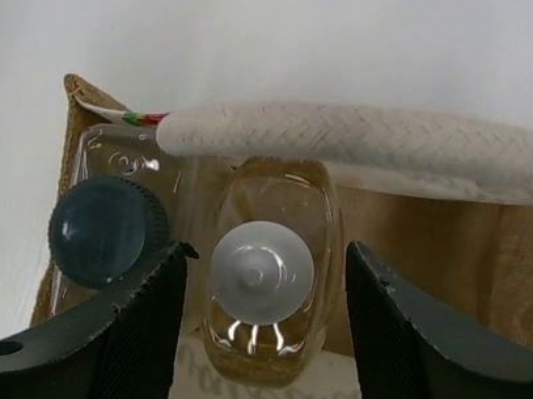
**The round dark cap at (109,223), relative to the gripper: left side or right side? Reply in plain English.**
In this image, the round dark cap at (109,223) sits on the gripper's left.

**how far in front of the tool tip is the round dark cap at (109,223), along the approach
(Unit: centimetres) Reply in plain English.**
Ignoring sideways offset, the round dark cap at (109,223) is ahead of the fingertips along the tool axis by 1.0 centimetres.

